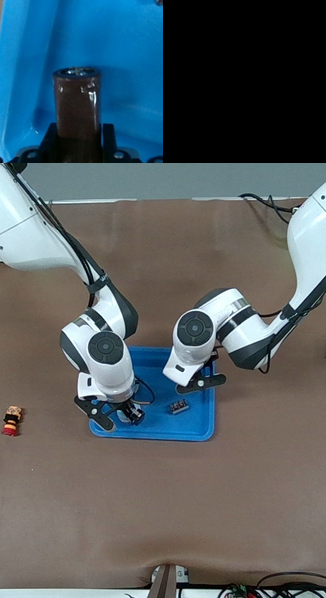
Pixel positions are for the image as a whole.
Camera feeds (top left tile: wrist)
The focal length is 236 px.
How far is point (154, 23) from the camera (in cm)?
14.9
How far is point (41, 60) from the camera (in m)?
0.16
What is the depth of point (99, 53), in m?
0.16
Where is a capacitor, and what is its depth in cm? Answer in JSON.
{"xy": [78, 117], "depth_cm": 13.6}
